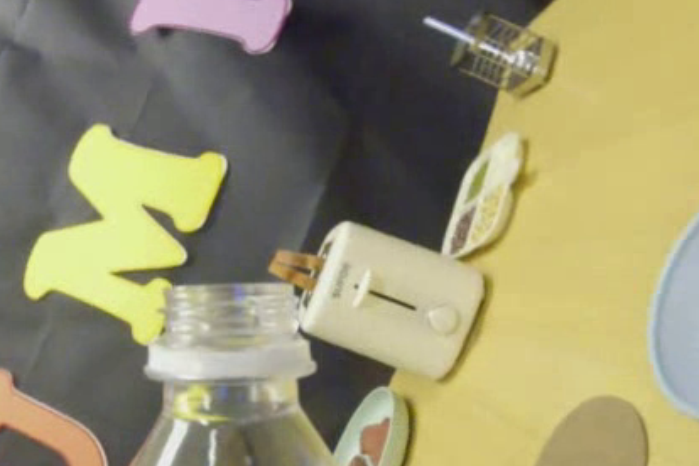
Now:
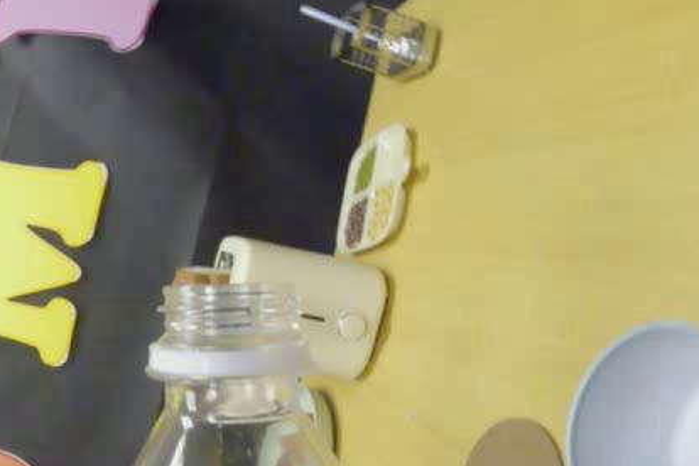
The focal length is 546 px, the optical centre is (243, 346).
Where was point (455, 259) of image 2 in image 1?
[552, 253]
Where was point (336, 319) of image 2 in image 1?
[427, 310]
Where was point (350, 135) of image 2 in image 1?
[467, 152]
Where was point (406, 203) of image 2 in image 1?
[512, 206]
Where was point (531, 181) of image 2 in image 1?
[628, 171]
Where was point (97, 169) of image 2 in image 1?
[217, 160]
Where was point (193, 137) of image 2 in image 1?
[316, 138]
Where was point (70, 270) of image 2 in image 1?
[175, 253]
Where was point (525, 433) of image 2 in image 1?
[603, 415]
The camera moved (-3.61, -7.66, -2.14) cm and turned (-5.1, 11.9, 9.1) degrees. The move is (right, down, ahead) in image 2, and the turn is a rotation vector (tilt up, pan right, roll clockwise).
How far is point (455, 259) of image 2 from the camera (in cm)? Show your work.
Match in image 1: (552, 253)
Lens distortion: too large to triangulate
Depth by eye ~ 48.1 cm
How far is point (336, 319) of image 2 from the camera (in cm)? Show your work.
Match in image 1: (427, 310)
Lens distortion: too large to triangulate
Depth by eye ~ 53.4 cm
